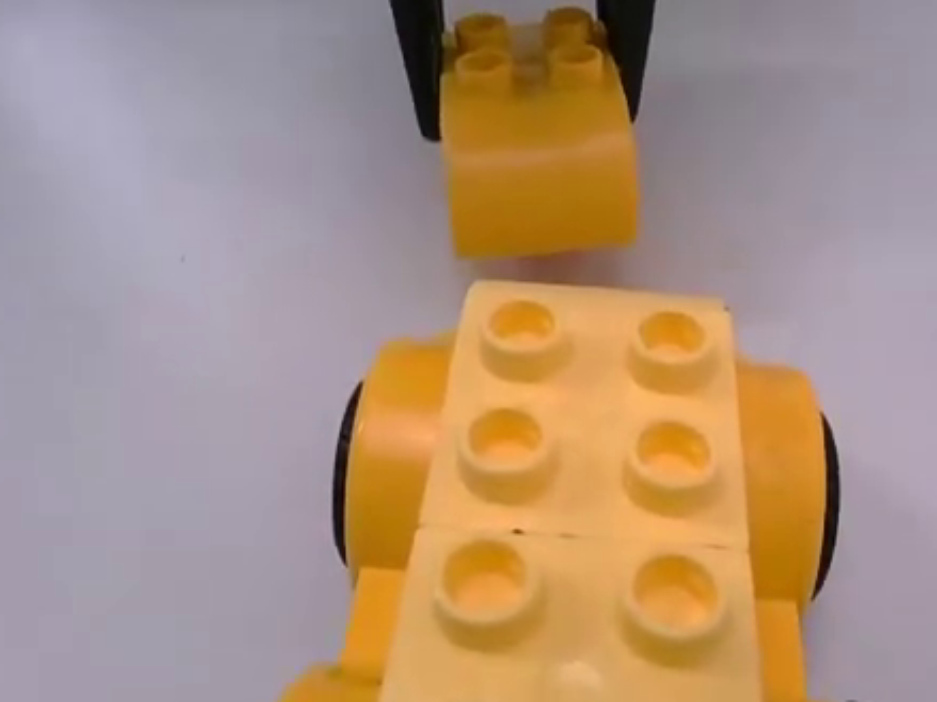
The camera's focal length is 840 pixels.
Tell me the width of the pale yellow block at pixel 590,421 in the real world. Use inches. 1.2
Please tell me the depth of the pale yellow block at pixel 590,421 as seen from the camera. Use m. 0.087
